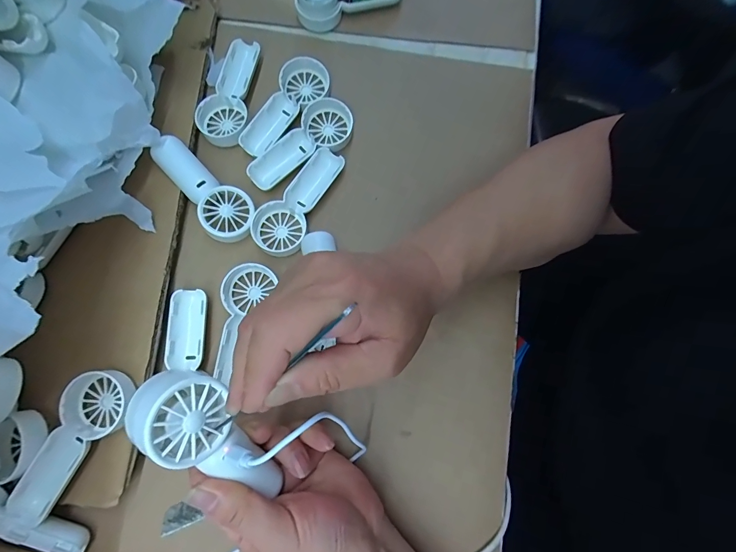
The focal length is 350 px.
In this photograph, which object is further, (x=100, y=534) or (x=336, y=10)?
(x=336, y=10)

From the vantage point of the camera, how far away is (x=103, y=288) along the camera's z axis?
0.31 m

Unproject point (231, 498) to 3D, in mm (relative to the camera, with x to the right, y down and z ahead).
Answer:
(-79, 128, 202)

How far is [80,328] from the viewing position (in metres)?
0.30

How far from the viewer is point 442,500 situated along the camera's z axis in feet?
0.94

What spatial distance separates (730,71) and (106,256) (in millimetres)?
907

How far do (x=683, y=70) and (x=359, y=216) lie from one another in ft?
2.33

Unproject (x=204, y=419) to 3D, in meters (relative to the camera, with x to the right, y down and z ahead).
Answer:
(-0.090, 0.079, 0.194)

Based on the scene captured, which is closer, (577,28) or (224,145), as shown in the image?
(224,145)

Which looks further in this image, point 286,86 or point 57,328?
point 286,86

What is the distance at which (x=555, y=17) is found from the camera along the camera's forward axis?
643 mm

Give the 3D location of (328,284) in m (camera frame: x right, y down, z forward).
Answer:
(-0.019, 0.004, 0.166)

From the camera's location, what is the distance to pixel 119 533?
27.8 centimetres

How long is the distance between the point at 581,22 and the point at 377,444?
806mm

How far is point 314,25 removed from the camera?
0.36m

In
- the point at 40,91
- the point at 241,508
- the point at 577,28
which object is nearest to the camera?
the point at 241,508

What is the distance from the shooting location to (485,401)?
0.30m

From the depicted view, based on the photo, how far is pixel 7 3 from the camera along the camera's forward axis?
0.835 feet

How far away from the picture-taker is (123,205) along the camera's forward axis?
292 mm

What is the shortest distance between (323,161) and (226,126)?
0.341ft

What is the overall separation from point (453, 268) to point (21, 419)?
334 millimetres

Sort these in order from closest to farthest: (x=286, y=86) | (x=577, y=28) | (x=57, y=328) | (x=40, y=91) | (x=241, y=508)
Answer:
1. (x=241, y=508)
2. (x=40, y=91)
3. (x=57, y=328)
4. (x=286, y=86)
5. (x=577, y=28)

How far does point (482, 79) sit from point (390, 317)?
33.8 centimetres
